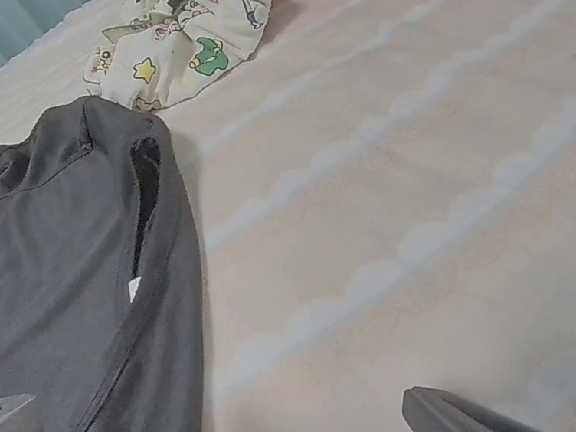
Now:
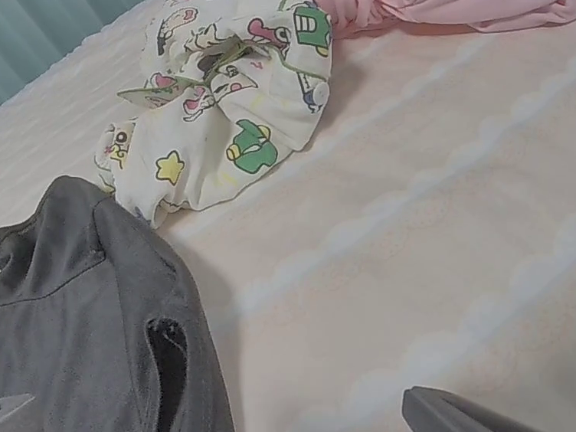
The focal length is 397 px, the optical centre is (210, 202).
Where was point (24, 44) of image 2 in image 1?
[7, 24]
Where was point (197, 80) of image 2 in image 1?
[166, 14]
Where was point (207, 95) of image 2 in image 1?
[174, 24]
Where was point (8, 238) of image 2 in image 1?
[7, 152]
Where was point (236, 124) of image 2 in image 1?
[196, 42]
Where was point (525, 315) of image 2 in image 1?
[399, 124]
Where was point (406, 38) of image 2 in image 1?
out of view
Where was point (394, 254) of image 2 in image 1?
[308, 105]
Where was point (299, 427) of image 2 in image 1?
[236, 213]
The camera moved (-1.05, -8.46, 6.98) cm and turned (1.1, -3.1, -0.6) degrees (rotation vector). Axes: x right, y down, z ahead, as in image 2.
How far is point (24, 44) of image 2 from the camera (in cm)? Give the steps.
Match in image 1: (7, 24)
Lens distortion: too large to triangulate
Depth ≈ 136.2 cm
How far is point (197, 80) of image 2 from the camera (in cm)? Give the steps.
Match in image 1: (166, 14)
Lens distortion: too large to triangulate
Depth ≈ 31.4 cm
